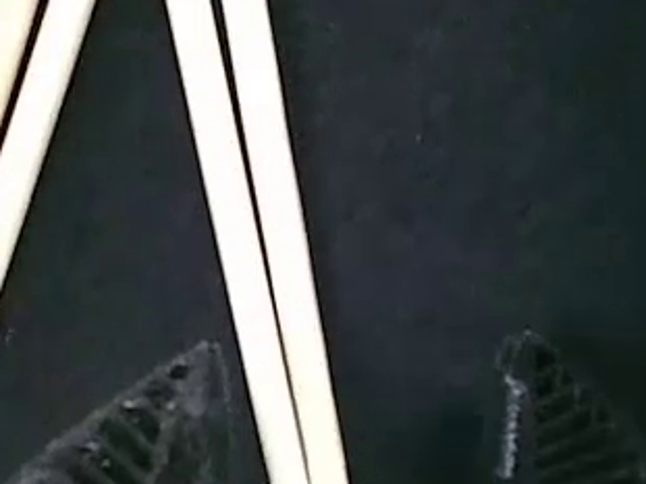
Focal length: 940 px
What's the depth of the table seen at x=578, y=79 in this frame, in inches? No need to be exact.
Depth: 5 inches.
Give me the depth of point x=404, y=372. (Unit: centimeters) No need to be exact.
Estimated at 14 centimeters.
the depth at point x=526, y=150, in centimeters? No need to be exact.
I'd say 14 centimeters.
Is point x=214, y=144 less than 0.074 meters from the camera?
Nope.
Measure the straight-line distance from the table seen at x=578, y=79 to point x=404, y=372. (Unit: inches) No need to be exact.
Looks like 2 inches.
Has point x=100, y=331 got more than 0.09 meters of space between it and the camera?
Yep.
